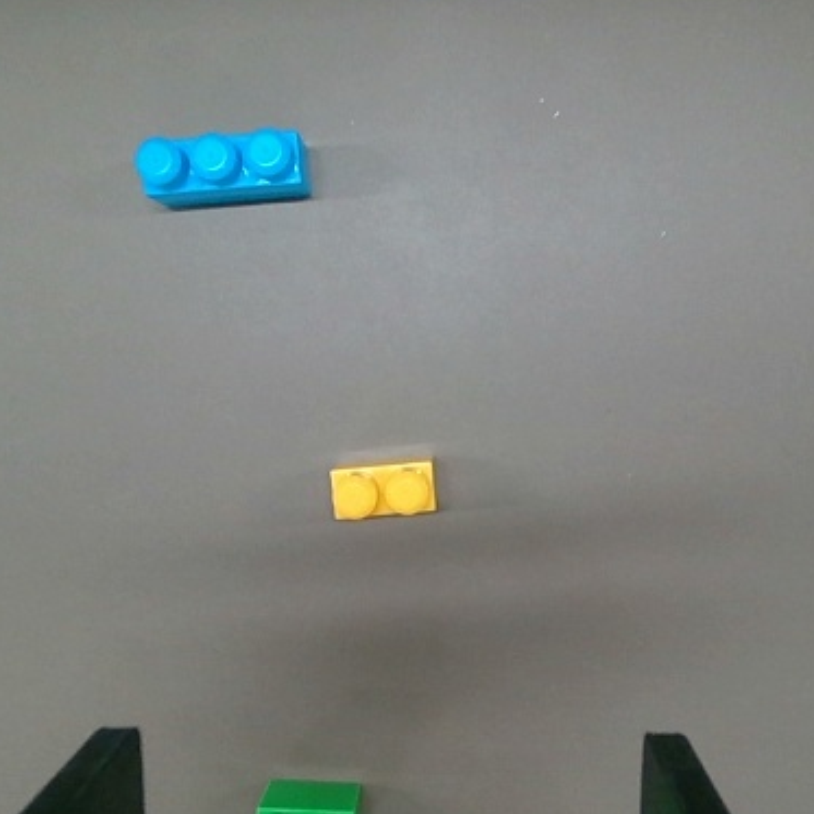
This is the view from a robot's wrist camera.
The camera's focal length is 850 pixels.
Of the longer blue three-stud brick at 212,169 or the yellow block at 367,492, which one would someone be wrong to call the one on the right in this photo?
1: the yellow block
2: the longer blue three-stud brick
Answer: 2
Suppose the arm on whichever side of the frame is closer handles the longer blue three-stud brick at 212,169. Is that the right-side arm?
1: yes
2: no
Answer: 2
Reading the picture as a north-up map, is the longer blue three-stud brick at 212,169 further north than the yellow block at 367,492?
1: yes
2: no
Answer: 1
